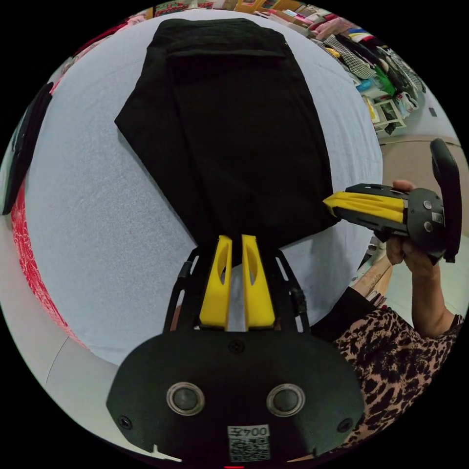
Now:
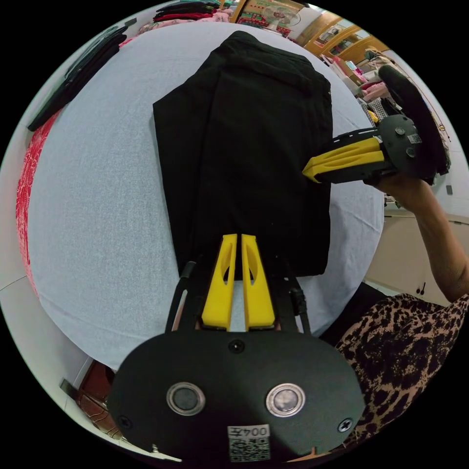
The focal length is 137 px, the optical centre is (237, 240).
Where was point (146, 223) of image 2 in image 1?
[163, 236]
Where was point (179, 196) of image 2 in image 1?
[184, 197]
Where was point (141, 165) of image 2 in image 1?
[132, 184]
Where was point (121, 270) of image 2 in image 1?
[157, 289]
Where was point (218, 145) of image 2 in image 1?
[201, 133]
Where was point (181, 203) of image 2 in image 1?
[189, 204]
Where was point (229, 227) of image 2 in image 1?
[244, 208]
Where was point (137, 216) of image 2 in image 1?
[150, 233]
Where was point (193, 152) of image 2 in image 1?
[179, 149]
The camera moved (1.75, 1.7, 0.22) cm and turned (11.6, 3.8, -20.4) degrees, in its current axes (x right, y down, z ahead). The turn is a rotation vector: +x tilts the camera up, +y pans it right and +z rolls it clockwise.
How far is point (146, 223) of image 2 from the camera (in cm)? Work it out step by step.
Same point in image 1: (163, 236)
Lens distortion: too large to triangulate
Depth ≈ 19.6 cm
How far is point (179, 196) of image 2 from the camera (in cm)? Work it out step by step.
Same point in image 1: (184, 197)
Lens distortion: small
With the camera's turn undone = (184, 197) rotated by (-11.6, -3.8, 20.4) degrees = (190, 208)
Parallax in y = 208 - 196 = 12 px
Pixels from centre = 208 - 240 = -32 px
Depth = (focal length × move down - pixels from centre × move ahead) / parallax = (137 × 1.7 - (-32) × 0.22) / 12 = (232.9 - (-7.04)) / 12 = 239.94 / 12 = 20.0 cm
